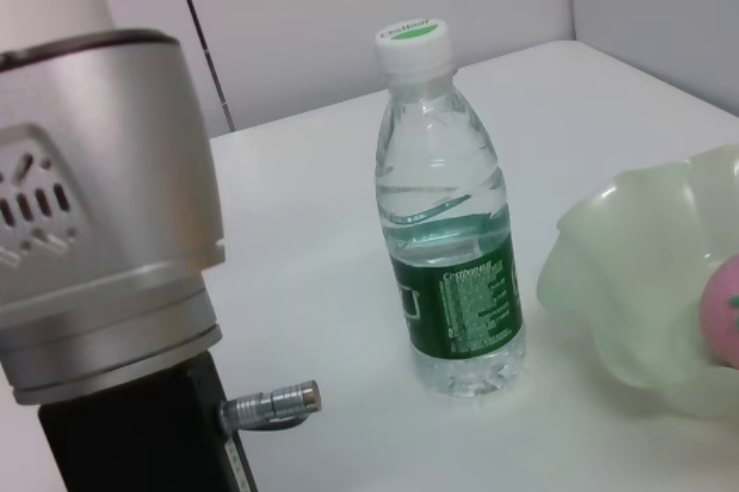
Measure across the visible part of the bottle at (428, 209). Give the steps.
Actual size ≈ 5.8 cm
Opposite edges: (379, 218), (506, 197)
Size in the image = √((506 − 379)² + (218 − 197)²) = 129 px
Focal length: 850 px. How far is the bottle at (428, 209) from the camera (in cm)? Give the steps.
Distance from the camera = focal length × actual size / size in the image = 850 × 5.8 / 129 = 38.2 cm
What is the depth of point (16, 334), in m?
0.220
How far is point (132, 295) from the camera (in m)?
0.223
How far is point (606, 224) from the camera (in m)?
0.459
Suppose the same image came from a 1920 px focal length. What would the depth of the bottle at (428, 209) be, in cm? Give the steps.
Distance from the camera = focal length × actual size / size in the image = 1920 × 5.8 / 129 = 86.3 cm
